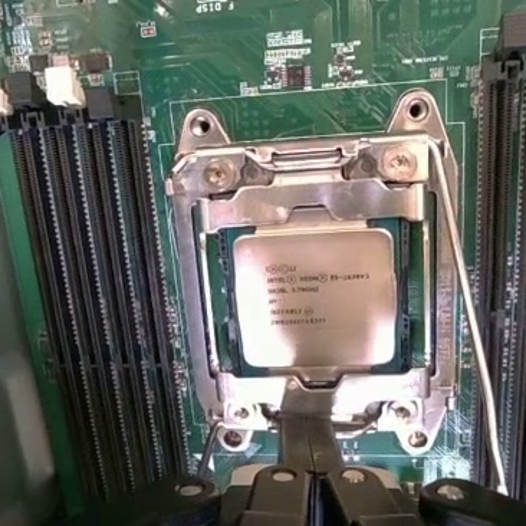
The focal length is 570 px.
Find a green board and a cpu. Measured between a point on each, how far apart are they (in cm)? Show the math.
Green board: pixel (276, 16), depth: about 14.1 cm
Cpu: pixel (318, 298), depth: about 15.2 cm
Gap across the image: about 7.2 cm
Depth gap = 15.2 - 14.1 = 1.1 cm
Total distance = sqrt(gap across the image^2 + depth gap^2) = sqrt(7.2^2 + 1.1^2) = 7.3 cm
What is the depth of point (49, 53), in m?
0.151
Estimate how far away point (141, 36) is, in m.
0.147
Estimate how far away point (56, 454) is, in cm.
18.8
